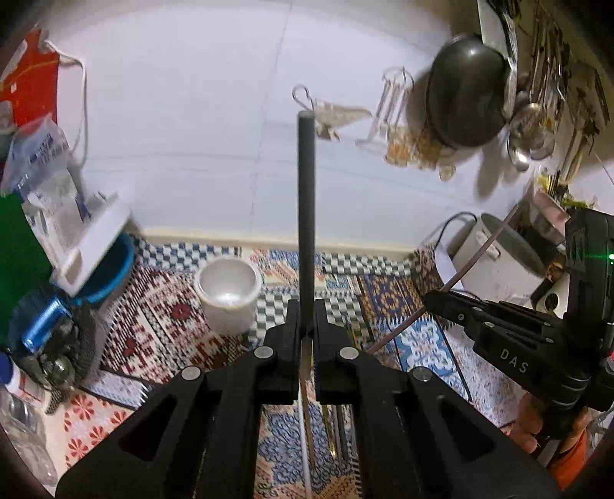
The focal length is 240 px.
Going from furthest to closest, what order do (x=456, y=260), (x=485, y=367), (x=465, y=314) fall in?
(x=456, y=260) → (x=485, y=367) → (x=465, y=314)

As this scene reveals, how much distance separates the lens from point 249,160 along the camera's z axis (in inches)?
14.12

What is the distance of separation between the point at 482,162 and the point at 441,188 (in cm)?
14.0

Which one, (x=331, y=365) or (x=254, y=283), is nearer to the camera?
(x=331, y=365)

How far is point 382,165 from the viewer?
402 millimetres

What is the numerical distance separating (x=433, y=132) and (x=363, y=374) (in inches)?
16.80

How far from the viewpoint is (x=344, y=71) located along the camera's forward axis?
281mm

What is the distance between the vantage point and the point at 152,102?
0.253m

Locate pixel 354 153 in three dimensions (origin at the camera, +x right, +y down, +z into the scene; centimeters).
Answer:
(8.1, -16.2, 37.9)

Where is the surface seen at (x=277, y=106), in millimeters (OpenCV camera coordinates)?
(-45, -212, 307)

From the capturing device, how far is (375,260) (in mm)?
535

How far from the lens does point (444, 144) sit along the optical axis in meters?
0.363

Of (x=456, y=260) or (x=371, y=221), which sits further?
(x=456, y=260)

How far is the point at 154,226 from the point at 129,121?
0.214 meters

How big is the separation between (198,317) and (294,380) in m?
0.324

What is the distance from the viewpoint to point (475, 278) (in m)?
0.443

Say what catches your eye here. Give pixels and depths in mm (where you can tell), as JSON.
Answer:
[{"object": "open white cup", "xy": [228, 293], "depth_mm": 340}, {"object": "slim brownish stick", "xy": [479, 257]}, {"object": "blue container", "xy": [110, 268], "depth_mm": 296}, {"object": "dark grey rod-like utensil", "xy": [306, 200]}, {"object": "red bag", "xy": [34, 76]}, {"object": "patterned cloth", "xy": [162, 318], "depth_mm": 316}]

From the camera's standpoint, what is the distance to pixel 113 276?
0.284m
